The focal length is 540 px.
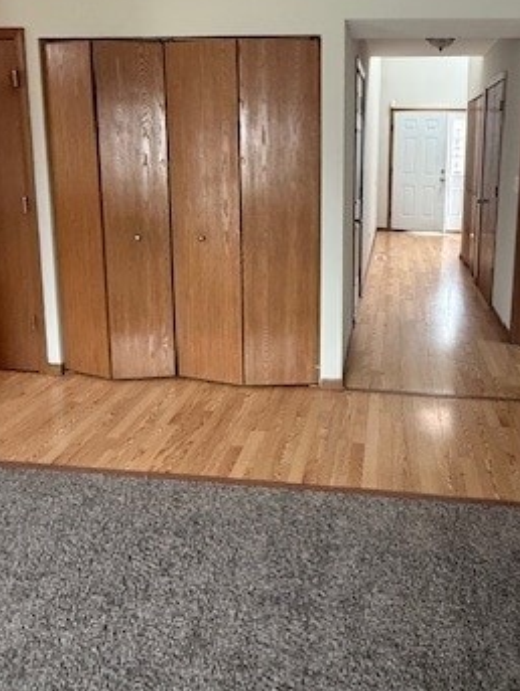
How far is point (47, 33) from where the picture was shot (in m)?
2.99

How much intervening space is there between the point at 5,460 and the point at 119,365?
36.0 inches

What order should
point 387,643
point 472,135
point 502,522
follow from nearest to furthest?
point 387,643
point 502,522
point 472,135

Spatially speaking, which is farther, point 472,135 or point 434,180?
point 434,180

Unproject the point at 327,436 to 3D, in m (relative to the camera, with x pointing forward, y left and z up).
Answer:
(2.89, -0.36, -0.43)

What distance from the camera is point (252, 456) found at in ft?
9.05

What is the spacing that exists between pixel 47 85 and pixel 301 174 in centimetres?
159

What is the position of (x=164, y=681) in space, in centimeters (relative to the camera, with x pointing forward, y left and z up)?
(175, 23, -87)

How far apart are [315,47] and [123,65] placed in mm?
1116

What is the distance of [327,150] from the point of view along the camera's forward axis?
2.90 metres

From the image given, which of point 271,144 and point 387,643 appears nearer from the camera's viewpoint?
point 387,643

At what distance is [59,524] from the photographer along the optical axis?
240cm

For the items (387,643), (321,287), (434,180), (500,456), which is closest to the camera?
(387,643)

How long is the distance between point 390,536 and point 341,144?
6.45 ft

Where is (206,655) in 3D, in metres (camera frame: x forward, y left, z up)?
(1.81, 0.13, -0.85)

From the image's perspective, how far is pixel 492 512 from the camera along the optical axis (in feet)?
7.37

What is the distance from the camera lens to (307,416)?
3104 millimetres

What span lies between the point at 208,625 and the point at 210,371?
5.84 ft

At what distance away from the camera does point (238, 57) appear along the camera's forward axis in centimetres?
279

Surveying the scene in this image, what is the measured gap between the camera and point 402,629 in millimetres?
1812

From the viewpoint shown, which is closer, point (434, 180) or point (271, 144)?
point (271, 144)

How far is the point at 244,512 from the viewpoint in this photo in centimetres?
237

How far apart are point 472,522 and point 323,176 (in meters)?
1.89
